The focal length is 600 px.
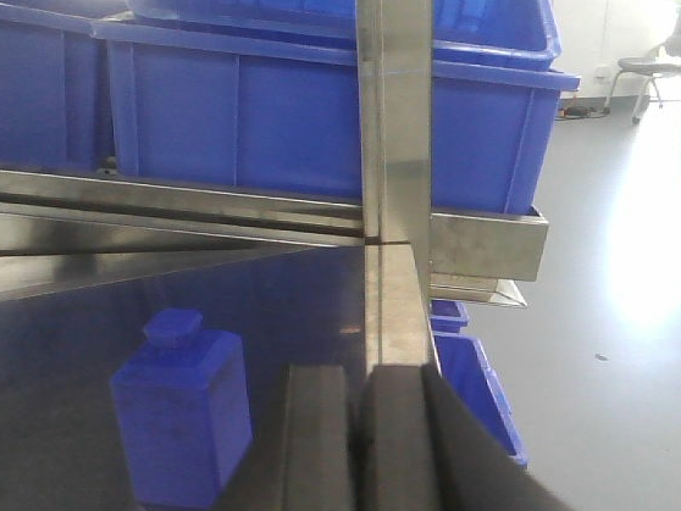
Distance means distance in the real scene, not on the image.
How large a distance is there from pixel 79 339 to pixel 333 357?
0.572ft

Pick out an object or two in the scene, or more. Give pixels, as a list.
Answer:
- chair (664,49)

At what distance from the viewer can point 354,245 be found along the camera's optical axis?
0.592 meters

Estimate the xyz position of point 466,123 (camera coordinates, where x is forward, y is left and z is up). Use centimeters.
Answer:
(60.3, -12.7, 13.3)

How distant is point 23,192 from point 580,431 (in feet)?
4.284

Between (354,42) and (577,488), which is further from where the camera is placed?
(577,488)

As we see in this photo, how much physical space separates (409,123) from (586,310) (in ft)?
5.053

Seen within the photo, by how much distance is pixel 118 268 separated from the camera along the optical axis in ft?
1.832

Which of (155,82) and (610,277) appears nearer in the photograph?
(155,82)

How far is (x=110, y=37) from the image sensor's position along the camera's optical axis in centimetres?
58.6

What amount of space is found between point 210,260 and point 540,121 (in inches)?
14.14

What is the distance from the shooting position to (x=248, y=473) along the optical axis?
3.33 inches

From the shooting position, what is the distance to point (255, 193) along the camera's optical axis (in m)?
0.619

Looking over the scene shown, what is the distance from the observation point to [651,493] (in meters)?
1.307

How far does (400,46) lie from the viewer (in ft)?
1.691

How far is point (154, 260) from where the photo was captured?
1.885 feet

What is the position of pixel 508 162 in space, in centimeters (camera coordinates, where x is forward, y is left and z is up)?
(62.6, -17.5, 9.7)

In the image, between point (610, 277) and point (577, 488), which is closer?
point (577, 488)
